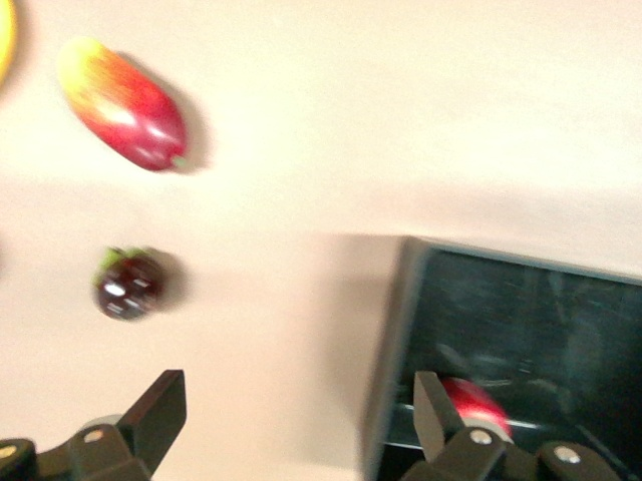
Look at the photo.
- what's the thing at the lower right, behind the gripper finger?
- It's a dark open box or tray with something red inside.
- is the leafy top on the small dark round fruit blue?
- No, it's green.
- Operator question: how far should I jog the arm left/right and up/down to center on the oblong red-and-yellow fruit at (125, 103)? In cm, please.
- 14.1 cm to the left, 15.8 cm up.
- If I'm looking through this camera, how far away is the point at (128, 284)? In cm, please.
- 32.9 cm.
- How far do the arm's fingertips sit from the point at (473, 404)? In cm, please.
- 23.6 cm.
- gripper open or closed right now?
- The gripper is open, with its fingers spread wide apart.
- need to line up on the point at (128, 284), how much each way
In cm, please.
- 15.6 cm to the left, 1.4 cm up.
